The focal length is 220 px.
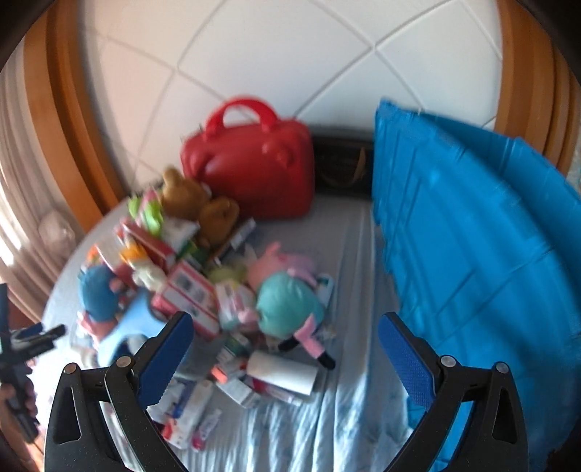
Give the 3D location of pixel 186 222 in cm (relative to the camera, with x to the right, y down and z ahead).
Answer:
(-19.1, -4.1, 38.9)

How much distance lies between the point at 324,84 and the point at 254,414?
751 mm

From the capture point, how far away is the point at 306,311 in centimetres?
29.1

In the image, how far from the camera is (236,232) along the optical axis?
457 millimetres

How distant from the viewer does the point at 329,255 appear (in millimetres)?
432

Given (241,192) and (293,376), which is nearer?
(293,376)

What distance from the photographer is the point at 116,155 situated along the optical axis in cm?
81.0

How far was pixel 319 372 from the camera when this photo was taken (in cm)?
28.0

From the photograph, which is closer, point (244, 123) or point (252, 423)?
point (252, 423)

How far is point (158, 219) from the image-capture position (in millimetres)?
354

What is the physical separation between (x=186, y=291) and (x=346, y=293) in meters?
0.263

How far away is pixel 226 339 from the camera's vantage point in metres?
0.296

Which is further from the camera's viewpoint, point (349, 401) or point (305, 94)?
point (305, 94)

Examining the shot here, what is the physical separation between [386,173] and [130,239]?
0.436 metres

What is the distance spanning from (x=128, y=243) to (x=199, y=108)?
0.566 meters

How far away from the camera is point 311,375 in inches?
10.43

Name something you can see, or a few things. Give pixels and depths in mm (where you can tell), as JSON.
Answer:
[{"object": "blue crate", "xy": [483, 232]}, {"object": "red handbag", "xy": [251, 171], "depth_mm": 434}, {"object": "round table", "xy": [349, 428], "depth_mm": 210}, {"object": "dark box", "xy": [343, 167], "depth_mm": 518}, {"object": "white roll", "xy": [281, 374], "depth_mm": 270}]

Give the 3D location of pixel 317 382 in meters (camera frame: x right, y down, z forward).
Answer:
(0.043, 0.196, 0.269)
